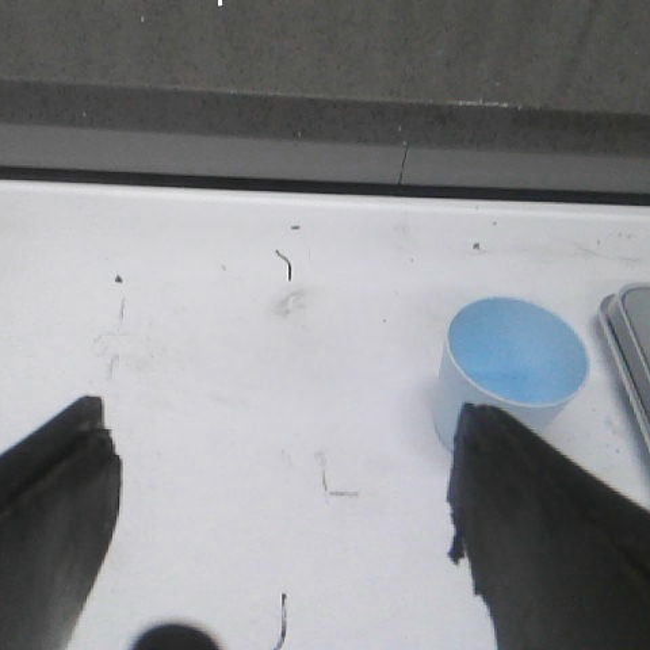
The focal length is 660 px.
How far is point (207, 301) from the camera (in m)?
0.480
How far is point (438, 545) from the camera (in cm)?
36.7
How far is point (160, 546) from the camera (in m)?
0.359
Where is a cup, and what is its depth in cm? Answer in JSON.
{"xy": [513, 358], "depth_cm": 41.0}
